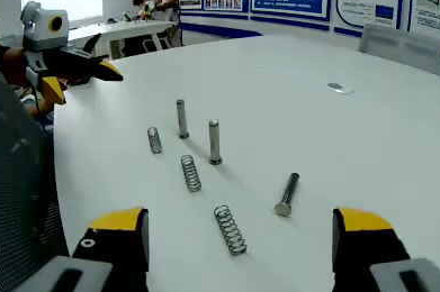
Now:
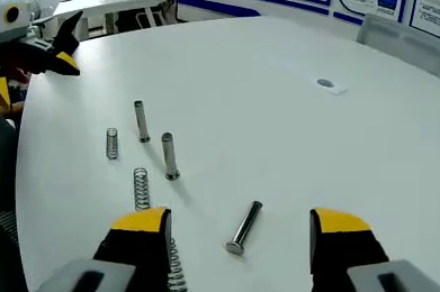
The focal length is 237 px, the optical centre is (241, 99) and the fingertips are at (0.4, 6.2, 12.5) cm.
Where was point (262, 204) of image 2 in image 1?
[298, 175]
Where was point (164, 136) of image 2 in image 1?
[211, 122]
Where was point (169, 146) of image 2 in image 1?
[215, 132]
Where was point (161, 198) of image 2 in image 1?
[208, 180]
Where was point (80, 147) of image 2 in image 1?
[123, 145]
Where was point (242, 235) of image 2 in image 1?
[288, 197]
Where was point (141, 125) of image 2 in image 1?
[181, 123]
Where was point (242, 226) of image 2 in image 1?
[285, 192]
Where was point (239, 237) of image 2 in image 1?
[285, 200]
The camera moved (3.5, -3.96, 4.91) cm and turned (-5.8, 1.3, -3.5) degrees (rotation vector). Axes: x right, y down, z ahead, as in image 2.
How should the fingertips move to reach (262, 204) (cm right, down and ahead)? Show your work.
In image 1: (298, 175)
Lens distortion: small
With the camera's turn undone = (298, 175) rotated by (5.8, -1.3, 3.5) degrees = (287, 152)
Shift in y = 152 - 204 = -52 px
Pixels from centre = 152 - 99 = 53 px
Depth = (focal length × move down - pixels from centre × move ahead) / shift = (237 × (-3.96) - 53 × 4.91) / (-52) = (-938.52 - 260.23) / (-52) = -1198.75 / (-52) = 23.1 cm
Right of the camera ≈ 2.2 cm
Down from the camera ≈ 11.0 cm
Offset = (right, down, depth) - fingertips = (2.2, 11.0, 23.1) - (0.4, 6.2, 12.5) = (1.8, 4.8, 10.6) cm
Would closing now pinch that exact spot? no
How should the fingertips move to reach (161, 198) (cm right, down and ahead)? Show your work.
In image 1: (208, 180)
Lens distortion: too large to triangulate
Depth ≈ 22.1 cm
Right of the camera ≈ -8.3 cm
Down from the camera ≈ 10.3 cm
Offset = (right, down, depth) - fingertips = (-8.3, 10.3, 22.1) - (0.4, 6.2, 12.5) = (-8.7, 4.1, 9.6) cm
Would closing now pinch that exact spot? no
